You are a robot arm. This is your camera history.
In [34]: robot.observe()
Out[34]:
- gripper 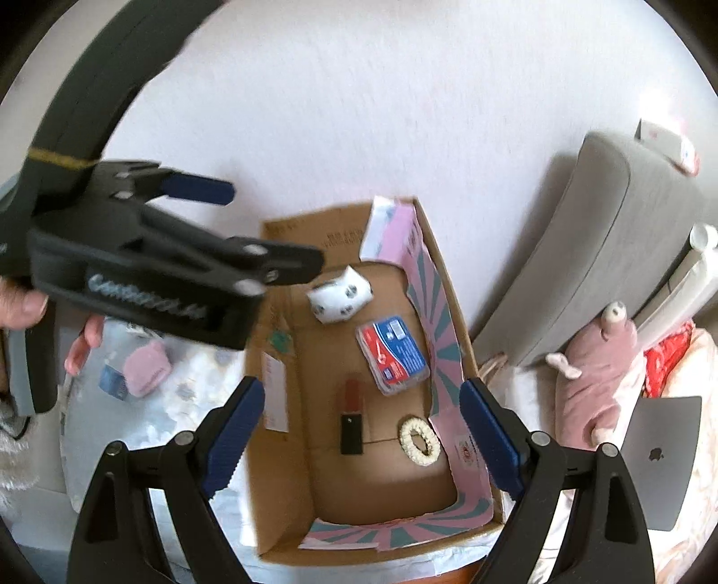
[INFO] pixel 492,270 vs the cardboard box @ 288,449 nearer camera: cardboard box @ 288,449
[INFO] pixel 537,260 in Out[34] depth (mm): 363
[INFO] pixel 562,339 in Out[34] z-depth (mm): 401
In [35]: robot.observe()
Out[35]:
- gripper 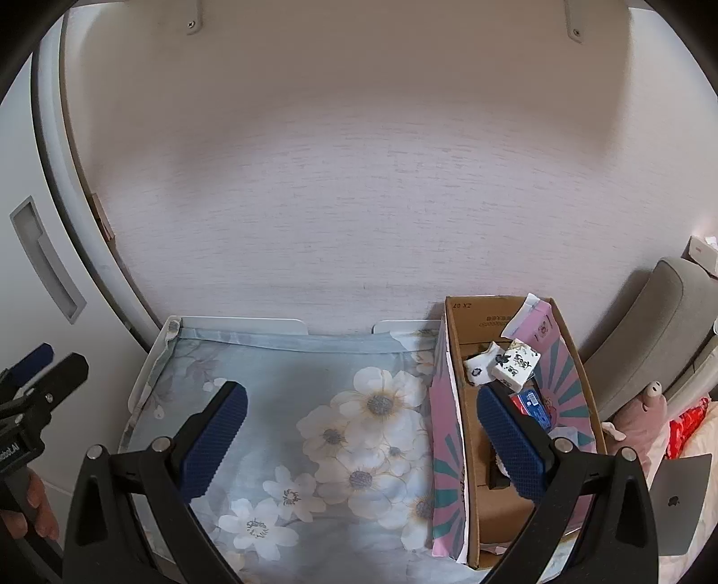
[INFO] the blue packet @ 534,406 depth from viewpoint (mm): 289
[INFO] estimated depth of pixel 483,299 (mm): 337
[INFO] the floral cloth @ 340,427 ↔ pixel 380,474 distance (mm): 81
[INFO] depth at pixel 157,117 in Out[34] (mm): 166
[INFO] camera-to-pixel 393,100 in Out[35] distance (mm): 197
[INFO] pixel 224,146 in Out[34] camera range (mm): 216
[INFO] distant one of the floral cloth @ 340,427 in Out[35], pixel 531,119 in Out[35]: floral cloth @ 340,427 in Out[35]
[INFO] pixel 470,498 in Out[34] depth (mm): 182
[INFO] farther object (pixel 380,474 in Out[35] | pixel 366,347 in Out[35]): pixel 366,347 in Out[35]
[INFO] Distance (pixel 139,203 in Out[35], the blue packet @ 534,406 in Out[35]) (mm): 582
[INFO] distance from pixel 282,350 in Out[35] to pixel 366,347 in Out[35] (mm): 133
